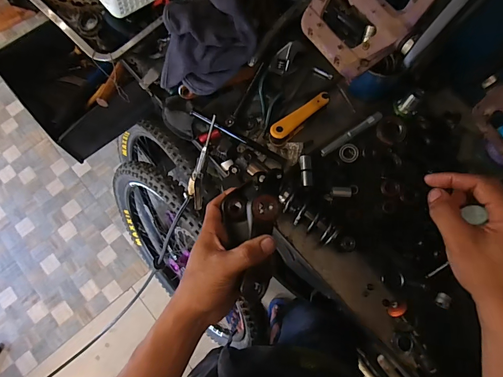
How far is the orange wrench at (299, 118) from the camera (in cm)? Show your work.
Edge pixels: (271, 136), (329, 97)
Real size parallel to the image plane ~ 12.3 cm
Size in the image = sqrt((329 - 271)**2 + (136 - 97)**2) = 70 px
Focal length ~ 330 px
Distance = focal length * real size / size in the image = 330 * 12.3 / 70 = 58.0 cm
